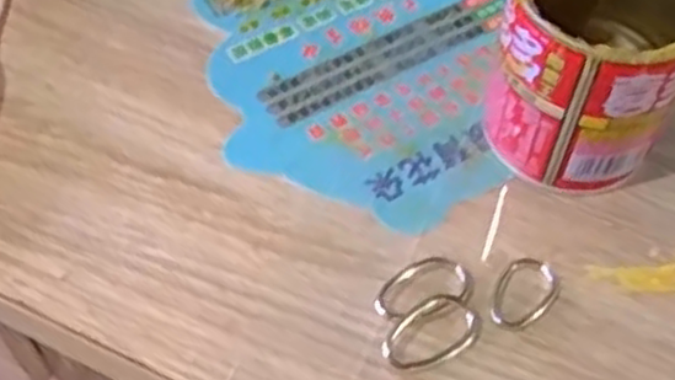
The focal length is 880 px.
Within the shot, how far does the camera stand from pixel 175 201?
312 mm

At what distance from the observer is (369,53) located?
35.8cm

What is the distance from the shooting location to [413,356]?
28.1cm

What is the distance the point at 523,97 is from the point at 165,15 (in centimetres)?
15.4

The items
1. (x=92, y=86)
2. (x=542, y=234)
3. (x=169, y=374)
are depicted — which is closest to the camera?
(x=169, y=374)

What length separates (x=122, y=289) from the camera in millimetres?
292

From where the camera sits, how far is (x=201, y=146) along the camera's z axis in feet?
1.069

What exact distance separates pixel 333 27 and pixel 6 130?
0.133m

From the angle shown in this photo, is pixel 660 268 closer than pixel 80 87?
Yes

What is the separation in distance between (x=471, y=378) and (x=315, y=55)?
0.147 metres

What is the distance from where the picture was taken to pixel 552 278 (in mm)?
295

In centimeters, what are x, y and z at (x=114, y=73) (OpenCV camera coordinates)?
(-8.6, -4.5, 34.5)

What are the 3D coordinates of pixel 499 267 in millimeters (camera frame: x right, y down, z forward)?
(56, 27, 300)

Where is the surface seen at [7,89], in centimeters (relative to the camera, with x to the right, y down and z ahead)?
(-12.6, -3.8, 34.1)

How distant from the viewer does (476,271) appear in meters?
0.298

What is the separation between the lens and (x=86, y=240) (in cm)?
30.1

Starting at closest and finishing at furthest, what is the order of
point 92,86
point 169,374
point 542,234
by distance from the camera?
point 169,374 < point 542,234 < point 92,86

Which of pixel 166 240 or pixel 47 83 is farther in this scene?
pixel 47 83

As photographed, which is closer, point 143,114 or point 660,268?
point 660,268

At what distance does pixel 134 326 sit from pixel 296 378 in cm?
5.6

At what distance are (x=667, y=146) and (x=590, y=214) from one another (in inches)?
1.75

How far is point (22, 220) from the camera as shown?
0.306 meters

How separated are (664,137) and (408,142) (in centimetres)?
9.7
